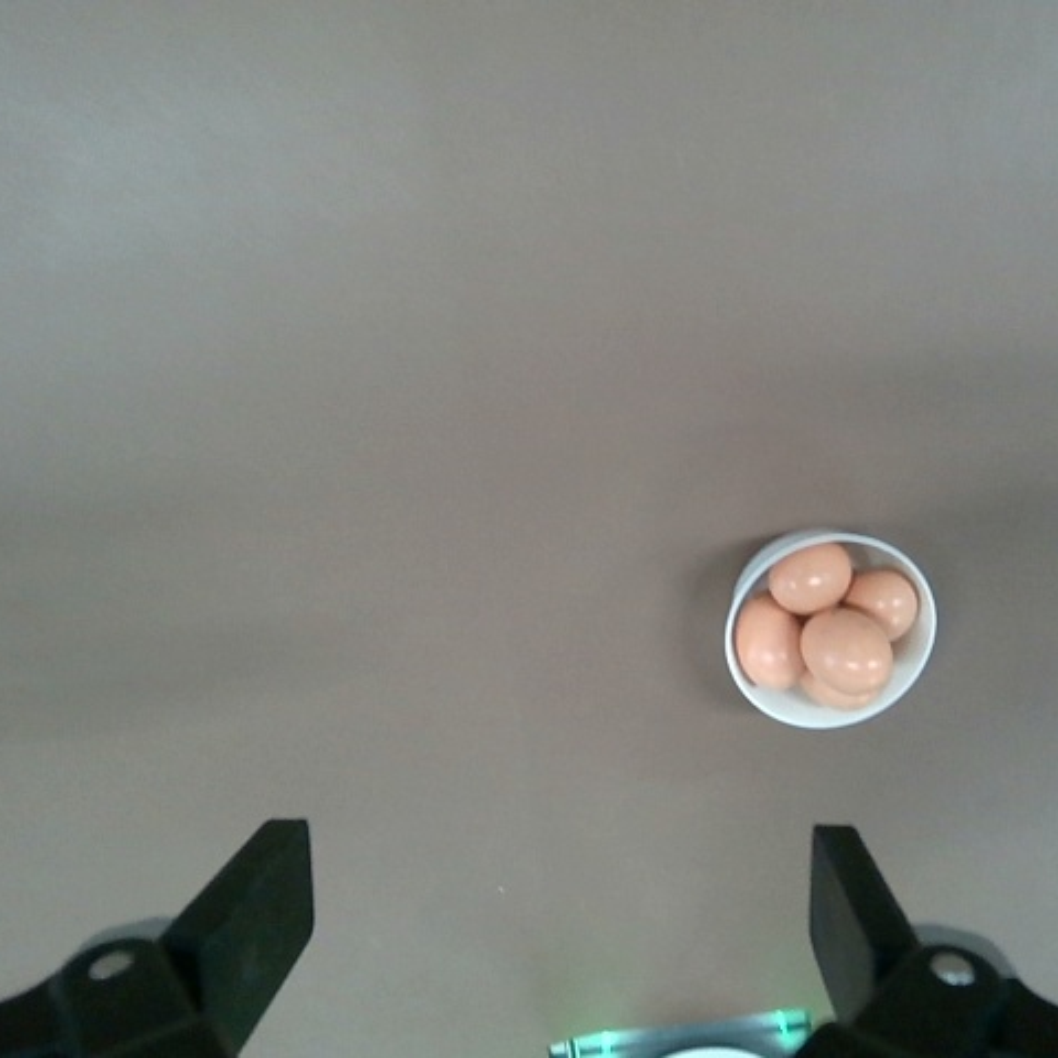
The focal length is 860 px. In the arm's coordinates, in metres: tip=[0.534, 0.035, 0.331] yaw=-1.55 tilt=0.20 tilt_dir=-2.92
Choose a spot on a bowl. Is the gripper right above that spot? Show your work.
Bowl: pixel (915, 673)
Where the gripper would land: (574, 459)
Offset right in the picture ~ 0.192 m
Offset up in the picture ~ -0.122 m
Picture right, in the arm's axes = (cos(yaw), sin(yaw)) = (cos(-1.55), sin(-1.55)) = (0.021, -1.000)
Picture up, in the arm's axes = (-sin(yaw), cos(yaw)) = (1.000, 0.021)
Move = offset right * picture right + offset up * picture up = 0.192 * (0.021, -1.000) + (-0.122) * (1.000, 0.021) = (-0.118, -0.195) m
New position = tip + move = (0.534, 0.035) + (-0.118, -0.195) = (0.416, -0.160) m
Length of the move = sqrt((-0.118)**2 + (-0.195)**2) = 0.228 m
Lined up (within 0.02 m)? 0.228 >= 0.02, so no
